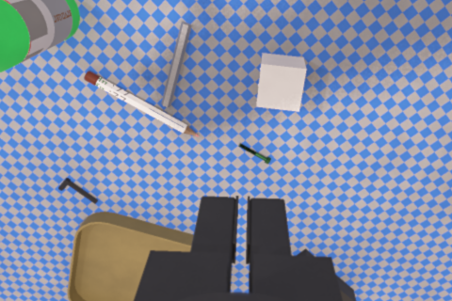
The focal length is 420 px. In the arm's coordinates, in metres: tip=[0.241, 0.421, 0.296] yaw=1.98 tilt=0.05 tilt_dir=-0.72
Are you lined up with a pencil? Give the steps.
Pencil: pixel (137, 102)
Where the gripper would land: (258, 63)
Offset right in the picture ≈ -0.104 m
Offset up in the picture ≈ -0.036 m
Picture right, in the arm's axes = (cos(yaw), sin(yaw)) = (cos(1.98), sin(1.98)) = (-0.398, 0.917)
Picture up, in the arm's axes = (-sin(yaw), cos(yaw)) = (-0.917, -0.398)
Move = offset right × picture right + offset up × picture up = -0.104 × (-0.398, 0.917) + (-0.036) × (-0.917, -0.398) = (0.074, -0.081) m
New position = tip + move = (0.241, 0.421) + (0.074, -0.081) = (0.315, 0.340) m
Length of the move = √(0.074² + (-0.081)²) = 0.110 m
Lined up (within 0.02 m)? 0.110 ≥ 0.02, so no
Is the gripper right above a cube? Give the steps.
Cube: pixel (281, 82)
Where the gripper would land: (258, 63)
Offset right in the picture ≈ 0.019 m
Offset up in the picture ≈ -0.004 m
Picture right, in the arm's axes = (cos(yaw), sin(yaw)) = (cos(1.98), sin(1.98)) = (-0.398, 0.917)
Picture up, in the arm's axes = (-sin(yaw), cos(yaw)) = (-0.917, -0.398)
Move = offset right × picture right + offset up × picture up = 0.019 × (-0.398, 0.917) + (-0.004) × (-0.917, -0.398) = (-0.004, 0.019) m
New position = tip + move = (0.241, 0.421) + (-0.004, 0.019) = (0.237, 0.440) m
Length of the move = √((-0.004)² + 0.019²) = 0.019 m
Lined up (within 0.02 m)? 0.019 < 0.02, so yes
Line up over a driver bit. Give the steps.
Driver bit: pixel (176, 63)
Where the gripper would land: (258, 63)
Offset right in the picture ≈ -0.068 m
Offset up in the picture ≈ 0.000 m
Picture right, in the arm's axes = (cos(yaw), sin(yaw)) = (cos(1.98), sin(1.98)) = (-0.398, 0.917)
Picture up, in the arm's axes = (-sin(yaw), cos(yaw)) = (-0.917, -0.398)
Move = offset right × picture right + offset up × picture up = -0.068 × (-0.398, 0.917) + 0.000 × (-0.917, -0.398) = (0.027, -0.062) m
New position = tip + move = (0.241, 0.421) + (0.027, -0.062) = (0.268, 0.359) m
Length of the move = √(0.027² + (-0.062)²) = 0.068 m
Already lined up (within 0.02 m)? 0.068 ≥ 0.02, so no
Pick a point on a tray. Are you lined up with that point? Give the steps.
Tray: pixel (115, 262)
Where the gripper would land: (258, 63)
Offset right in the picture ≈ -0.149 m
Offset up in the picture ≈ -0.228 m
Picture right, in the arm's axes = (cos(yaw), sin(yaw)) = (cos(1.98), sin(1.98)) = (-0.398, 0.917)
Picture up, in the arm's axes = (-sin(yaw), cos(yaw)) = (-0.917, -0.398)
Move = offset right × picture right + offset up × picture up = -0.149 × (-0.398, 0.917) + (-0.228) × (-0.917, -0.398) = (0.268, -0.046) m
New position = tip + move = (0.241, 0.421) + (0.268, -0.046) = (0.509, 0.375) m
Length of the move = √(0.268² + (-0.046)²) = 0.272 m
Lined up (within 0.02 m)? 0.272 ≥ 0.02, so no
